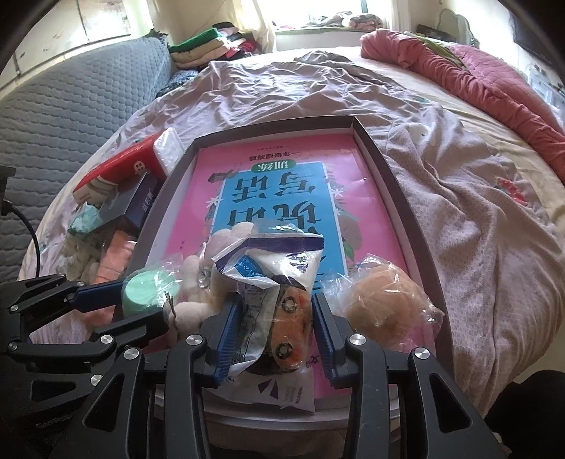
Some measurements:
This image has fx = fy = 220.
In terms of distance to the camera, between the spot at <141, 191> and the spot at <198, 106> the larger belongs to the spot at <198, 106>.
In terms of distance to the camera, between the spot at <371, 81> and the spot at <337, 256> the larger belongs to the spot at <371, 81>.
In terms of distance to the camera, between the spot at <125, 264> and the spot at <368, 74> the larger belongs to the spot at <368, 74>.
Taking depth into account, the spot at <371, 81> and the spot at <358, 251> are 55.9 cm apart.
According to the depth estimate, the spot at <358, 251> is 16.1 cm from the camera.
